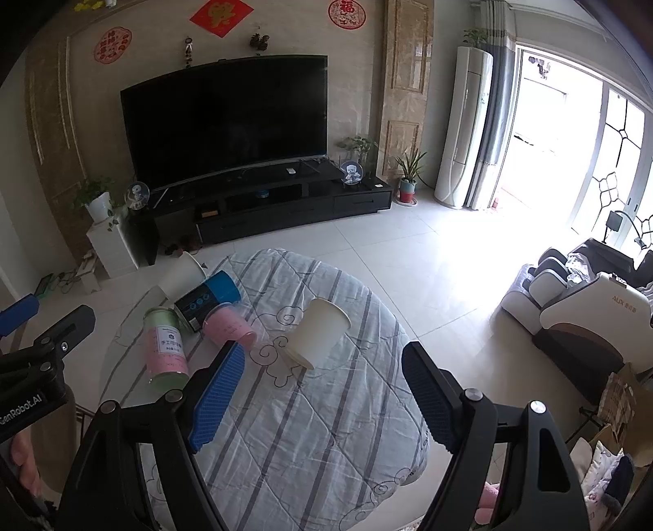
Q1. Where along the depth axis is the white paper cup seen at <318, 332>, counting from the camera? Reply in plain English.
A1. Depth: 348 mm.

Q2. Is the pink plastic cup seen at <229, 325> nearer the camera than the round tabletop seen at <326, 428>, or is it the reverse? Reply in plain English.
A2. The round tabletop is nearer.

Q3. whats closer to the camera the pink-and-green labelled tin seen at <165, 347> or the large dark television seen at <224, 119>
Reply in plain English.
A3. That's the pink-and-green labelled tin.

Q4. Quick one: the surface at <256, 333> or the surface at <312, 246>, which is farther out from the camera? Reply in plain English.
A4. The surface at <312, 246> is deeper.

